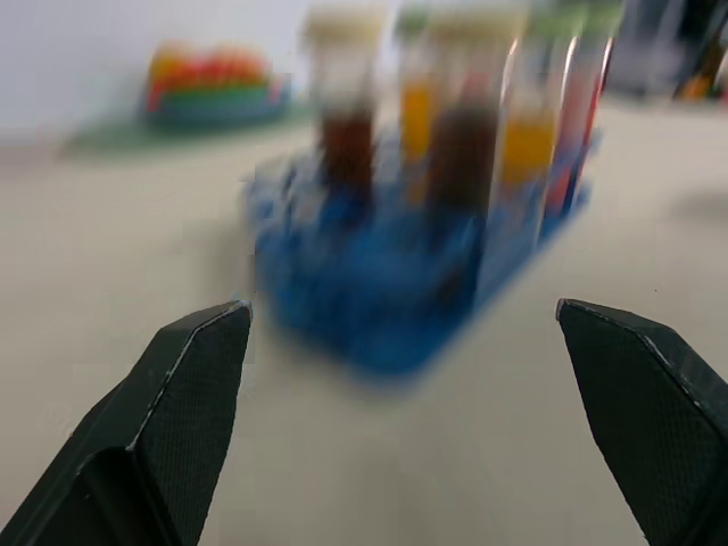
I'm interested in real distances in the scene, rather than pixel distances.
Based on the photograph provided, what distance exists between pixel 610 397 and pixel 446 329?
0.115 meters

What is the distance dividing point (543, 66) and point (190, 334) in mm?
196

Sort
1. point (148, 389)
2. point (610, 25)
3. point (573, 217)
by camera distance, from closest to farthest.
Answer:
point (148, 389) < point (610, 25) < point (573, 217)

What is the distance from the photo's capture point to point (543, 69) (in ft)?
0.658

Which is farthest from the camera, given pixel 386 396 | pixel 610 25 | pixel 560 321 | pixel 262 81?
pixel 262 81

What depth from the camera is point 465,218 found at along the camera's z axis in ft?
0.679

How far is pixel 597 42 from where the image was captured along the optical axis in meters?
0.238

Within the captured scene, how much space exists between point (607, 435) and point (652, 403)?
0.053 feet

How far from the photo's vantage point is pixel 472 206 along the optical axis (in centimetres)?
21.8

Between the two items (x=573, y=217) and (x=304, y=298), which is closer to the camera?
(x=304, y=298)

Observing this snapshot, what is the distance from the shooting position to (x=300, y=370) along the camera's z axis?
6.95 inches

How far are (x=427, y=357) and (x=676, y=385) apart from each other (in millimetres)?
120

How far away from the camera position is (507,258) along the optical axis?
0.778ft

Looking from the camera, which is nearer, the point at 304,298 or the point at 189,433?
the point at 189,433

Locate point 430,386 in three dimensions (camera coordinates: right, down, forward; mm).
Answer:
(25, 42, 167)

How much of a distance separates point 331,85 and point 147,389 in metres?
0.176

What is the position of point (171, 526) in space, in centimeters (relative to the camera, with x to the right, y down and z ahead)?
(-2.7, 3.5, 6.2)

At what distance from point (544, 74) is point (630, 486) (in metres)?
0.184

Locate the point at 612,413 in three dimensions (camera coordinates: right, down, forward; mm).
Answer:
(45, 25, 80)

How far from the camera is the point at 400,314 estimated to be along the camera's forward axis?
184 mm

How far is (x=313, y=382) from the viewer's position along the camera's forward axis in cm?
17.0

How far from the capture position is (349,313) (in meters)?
0.180

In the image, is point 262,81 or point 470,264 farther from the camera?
point 262,81
